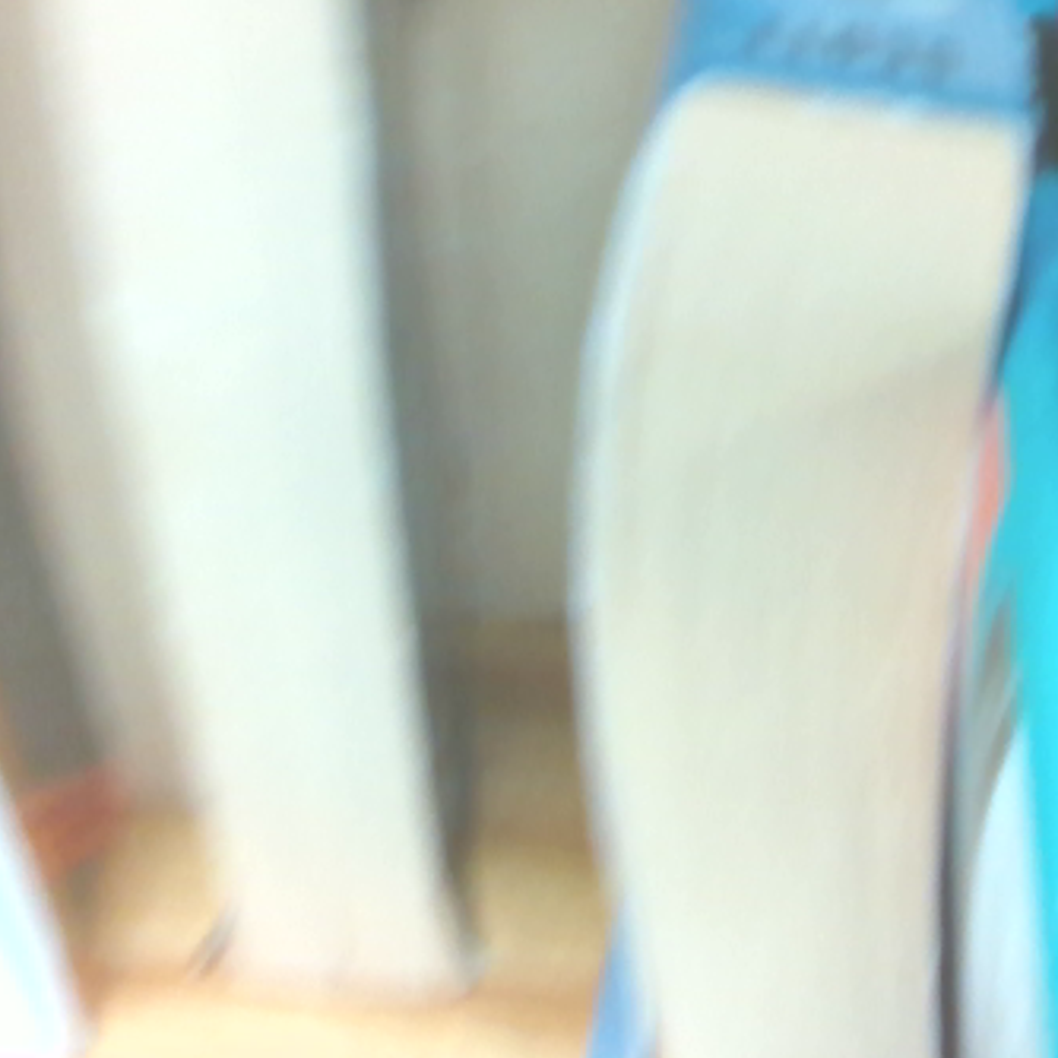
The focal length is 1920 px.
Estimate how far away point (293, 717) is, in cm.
17.8
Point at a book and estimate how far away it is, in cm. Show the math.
Pixel: (822, 194)
Edge pixels: (583, 408), (971, 439)
Span in pixels = sqrt((971 - 583)^2 + (439 - 408)^2) = 389 px
Real span ≈ 2.5 cm
Distance from the camera = focal length * real span / span in pixels = 1920 * 2.5 / 389 = 12.3 cm
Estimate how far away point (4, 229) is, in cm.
16.2
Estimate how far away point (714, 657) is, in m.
0.132
